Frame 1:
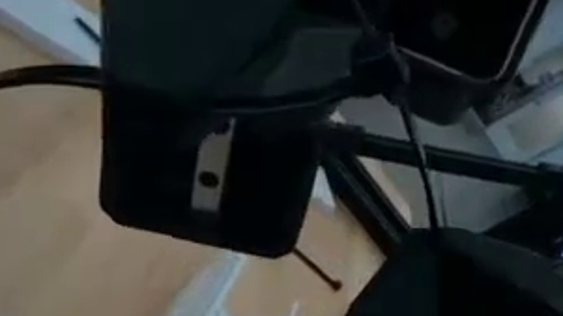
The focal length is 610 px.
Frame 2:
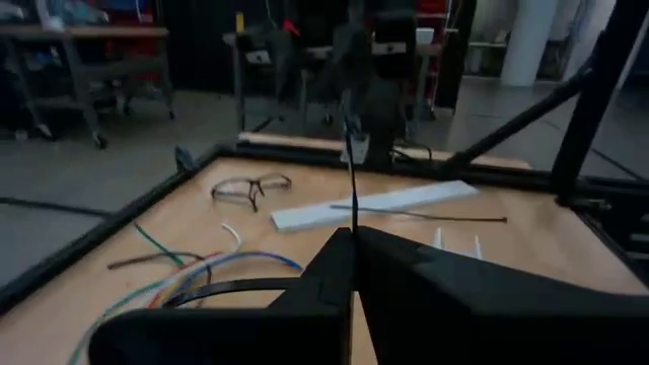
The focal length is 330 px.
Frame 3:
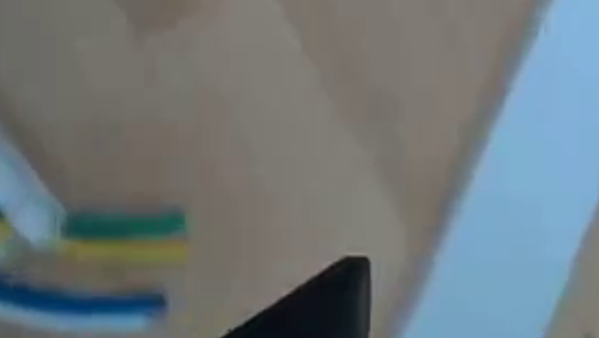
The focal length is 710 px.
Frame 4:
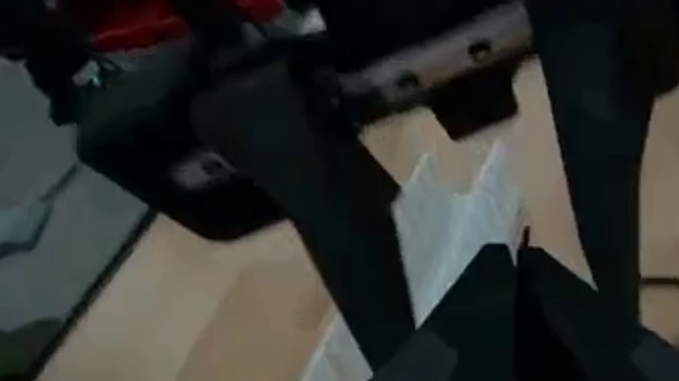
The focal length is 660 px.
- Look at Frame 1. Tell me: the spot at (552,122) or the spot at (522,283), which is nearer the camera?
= spot at (522,283)
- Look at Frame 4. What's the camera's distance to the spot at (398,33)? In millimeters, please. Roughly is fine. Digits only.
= 165
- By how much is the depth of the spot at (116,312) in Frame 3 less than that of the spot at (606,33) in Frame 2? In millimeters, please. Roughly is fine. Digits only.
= 302
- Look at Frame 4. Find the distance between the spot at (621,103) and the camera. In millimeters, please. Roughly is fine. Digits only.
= 126
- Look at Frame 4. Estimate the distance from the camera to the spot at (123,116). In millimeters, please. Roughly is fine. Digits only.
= 178
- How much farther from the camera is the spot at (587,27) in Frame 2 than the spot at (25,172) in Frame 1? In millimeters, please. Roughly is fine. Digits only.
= 4150
